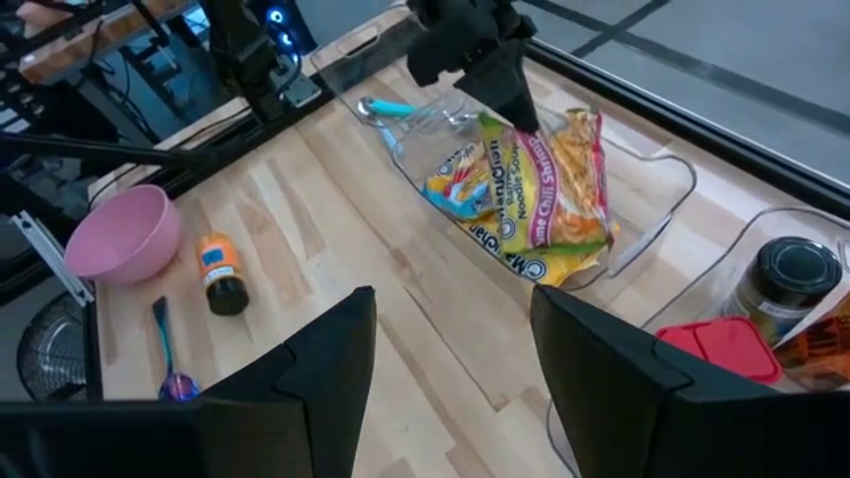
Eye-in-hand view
Q1. Along the approach vector, what's the offset from the TCP to the black-lidded spice jar?
A1. 15.8 cm.

Q2. After a 30 cm push forward along its pointing axis, is the end effector still shy of the red lid?
A2. No.

Q3. What's the along-axis gap between the gripper tips and the packet seen at (x=550, y=197)?
A3. 28.1 cm.

